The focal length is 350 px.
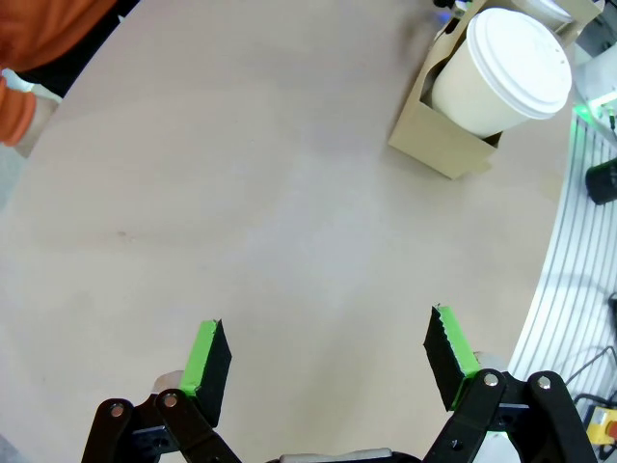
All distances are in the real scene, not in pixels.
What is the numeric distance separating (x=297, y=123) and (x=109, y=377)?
1.092ft

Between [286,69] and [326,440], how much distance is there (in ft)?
1.31

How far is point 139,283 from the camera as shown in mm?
318

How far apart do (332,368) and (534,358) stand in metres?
0.41

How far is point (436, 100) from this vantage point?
0.28 metres

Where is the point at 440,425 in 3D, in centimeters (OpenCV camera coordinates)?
(14.2, 20.4, 32.1)

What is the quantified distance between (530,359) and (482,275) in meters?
0.29

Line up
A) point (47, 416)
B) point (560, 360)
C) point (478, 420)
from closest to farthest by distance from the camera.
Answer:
point (478, 420), point (47, 416), point (560, 360)

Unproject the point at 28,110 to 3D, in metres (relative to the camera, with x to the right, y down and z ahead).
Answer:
(-0.366, -0.165, 0.329)

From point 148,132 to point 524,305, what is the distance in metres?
0.47

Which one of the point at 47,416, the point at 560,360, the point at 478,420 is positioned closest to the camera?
the point at 478,420

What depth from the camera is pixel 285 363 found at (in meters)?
0.32

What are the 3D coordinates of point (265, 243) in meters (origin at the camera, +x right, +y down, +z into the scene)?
(-0.041, 0.007, 0.334)

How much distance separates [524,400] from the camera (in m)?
0.09

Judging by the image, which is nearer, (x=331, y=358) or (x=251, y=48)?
(x=331, y=358)

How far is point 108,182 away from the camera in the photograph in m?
0.33

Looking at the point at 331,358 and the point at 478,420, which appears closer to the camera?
the point at 478,420

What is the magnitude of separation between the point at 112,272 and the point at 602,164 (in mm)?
840

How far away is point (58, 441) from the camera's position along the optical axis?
28.1cm

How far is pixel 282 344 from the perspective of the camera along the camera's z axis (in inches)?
12.67

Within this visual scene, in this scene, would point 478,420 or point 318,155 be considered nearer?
point 478,420

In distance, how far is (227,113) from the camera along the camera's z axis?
35.0 centimetres

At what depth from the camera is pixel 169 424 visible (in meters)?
0.08
